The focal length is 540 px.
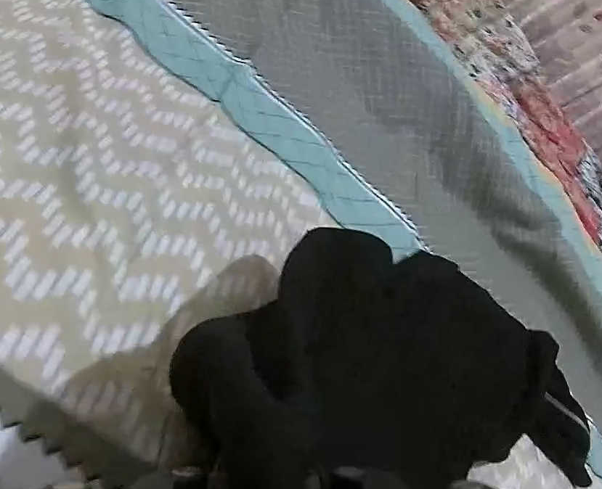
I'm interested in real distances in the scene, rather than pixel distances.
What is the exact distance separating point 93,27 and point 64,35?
29 millimetres

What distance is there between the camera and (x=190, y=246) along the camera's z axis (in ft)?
0.938

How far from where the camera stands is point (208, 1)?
0.456 m

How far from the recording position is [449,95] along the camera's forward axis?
1.993ft

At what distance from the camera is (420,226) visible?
0.535 metres

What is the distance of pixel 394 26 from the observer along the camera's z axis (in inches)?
22.90

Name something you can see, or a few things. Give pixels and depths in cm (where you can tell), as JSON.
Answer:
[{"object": "grey quilted panel", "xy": [358, 41], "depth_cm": 56.7}, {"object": "teal border strip", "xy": [184, 34], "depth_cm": 41.2}, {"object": "black pants", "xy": [372, 360]}]

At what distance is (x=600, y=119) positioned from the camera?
4.164 ft

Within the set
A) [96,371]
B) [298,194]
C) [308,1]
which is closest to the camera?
[96,371]

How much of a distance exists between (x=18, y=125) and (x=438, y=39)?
534 mm

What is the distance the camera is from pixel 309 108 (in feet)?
1.601

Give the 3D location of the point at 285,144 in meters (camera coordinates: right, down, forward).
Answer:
(-0.011, -0.079, 0.425)

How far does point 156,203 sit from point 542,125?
36.72 inches

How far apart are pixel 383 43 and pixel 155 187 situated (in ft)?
1.270

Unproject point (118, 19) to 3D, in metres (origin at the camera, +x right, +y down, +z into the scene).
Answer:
(-0.130, -0.169, 0.359)

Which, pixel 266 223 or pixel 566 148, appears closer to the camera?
pixel 266 223

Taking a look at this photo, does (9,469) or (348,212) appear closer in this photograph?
(9,469)

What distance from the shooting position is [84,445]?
182mm
